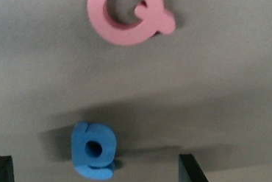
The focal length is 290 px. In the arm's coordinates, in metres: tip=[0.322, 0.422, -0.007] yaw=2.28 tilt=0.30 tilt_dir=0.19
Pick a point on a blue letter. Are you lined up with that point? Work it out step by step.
Blue letter: at (93, 152)
Going straight down, the gripper lands at: (96, 159)
Gap right in the image ≈ 0.000 m
Gap up in the image ≈ 0.009 m
Image right, in the arm's axes = (cos(yaw), sin(yaw)) = (cos(2.28), sin(2.28)) = (-0.651, 0.759)
Image up, in the arm's axes = (-sin(yaw), cos(yaw)) = (-0.759, -0.651)
Move = gap right × image right + gap up × image up = 0.000 × (-0.651, 0.759) + 0.009 × (-0.759, -0.651) = (-0.007, -0.006) m
Target = tip + move = (0.322, 0.422) + (-0.007, -0.006) = (0.315, 0.416) m
Length of the move = √((-0.007)² + (-0.006)²) = 0.009 m
Lined up (within 0.02 m)? 0.009 < 0.02, so yes
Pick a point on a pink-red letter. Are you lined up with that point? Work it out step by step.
Pink-red letter: at (129, 8)
Going straight down, the gripper lands at: (96, 159)
Gap right in the image ≈ 0.018 m
Gap up in the image ≈ 0.087 m
Image right, in the arm's axes = (cos(yaw), sin(yaw)) = (cos(2.28), sin(2.28)) = (-0.651, 0.759)
Image up, in the arm's axes = (-sin(yaw), cos(yaw)) = (-0.759, -0.651)
Move = gap right × image right + gap up × image up = 0.018 × (-0.651, 0.759) + 0.087 × (-0.759, -0.651) = (-0.078, -0.043) m
Target = tip + move = (0.322, 0.422) + (-0.078, -0.043) = (0.244, 0.379) m
Length of the move = √((-0.078)² + (-0.043)²) = 0.089 m
Lined up (within 0.02 m)? 0.089 ≥ 0.02, so no
